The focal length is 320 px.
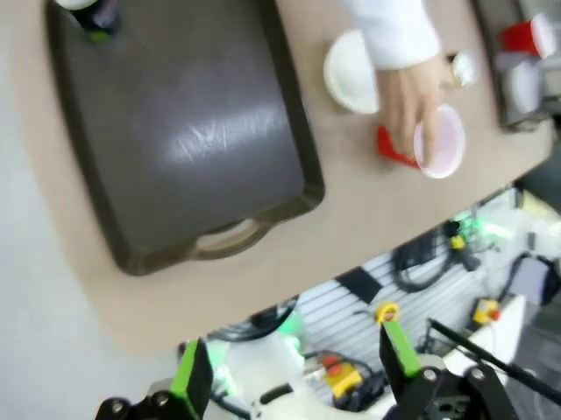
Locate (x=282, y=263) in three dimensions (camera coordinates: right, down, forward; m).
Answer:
(0.013, 0.070, 0.468)

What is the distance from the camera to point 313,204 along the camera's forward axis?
1.381 feet

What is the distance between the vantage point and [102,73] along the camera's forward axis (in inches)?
12.00

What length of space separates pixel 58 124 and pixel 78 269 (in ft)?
0.597

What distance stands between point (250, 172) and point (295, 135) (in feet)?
0.261

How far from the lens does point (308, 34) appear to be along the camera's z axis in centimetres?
38.2

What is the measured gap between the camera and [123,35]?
0.301 m

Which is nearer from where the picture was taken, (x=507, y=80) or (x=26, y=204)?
(x=26, y=204)

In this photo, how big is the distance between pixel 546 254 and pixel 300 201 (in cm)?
73.2

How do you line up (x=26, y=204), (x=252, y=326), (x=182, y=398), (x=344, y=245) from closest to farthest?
(x=182, y=398)
(x=26, y=204)
(x=344, y=245)
(x=252, y=326)

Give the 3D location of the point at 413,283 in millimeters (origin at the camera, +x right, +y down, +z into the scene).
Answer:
(362, 172, 760)

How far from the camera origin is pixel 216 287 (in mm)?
435

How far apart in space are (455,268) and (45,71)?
101.7 centimetres

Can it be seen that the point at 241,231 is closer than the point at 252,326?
Yes

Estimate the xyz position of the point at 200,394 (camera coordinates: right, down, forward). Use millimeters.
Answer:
(-28, 68, 106)

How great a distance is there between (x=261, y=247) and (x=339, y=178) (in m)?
0.151

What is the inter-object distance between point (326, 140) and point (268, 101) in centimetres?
9.8

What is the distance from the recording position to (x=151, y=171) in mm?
362

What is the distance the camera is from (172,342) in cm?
42.5

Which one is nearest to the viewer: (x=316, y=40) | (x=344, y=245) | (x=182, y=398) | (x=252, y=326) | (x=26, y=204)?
(x=182, y=398)

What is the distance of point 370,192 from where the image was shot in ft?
1.576

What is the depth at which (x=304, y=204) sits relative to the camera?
0.427m

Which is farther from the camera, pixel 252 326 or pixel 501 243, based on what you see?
pixel 501 243
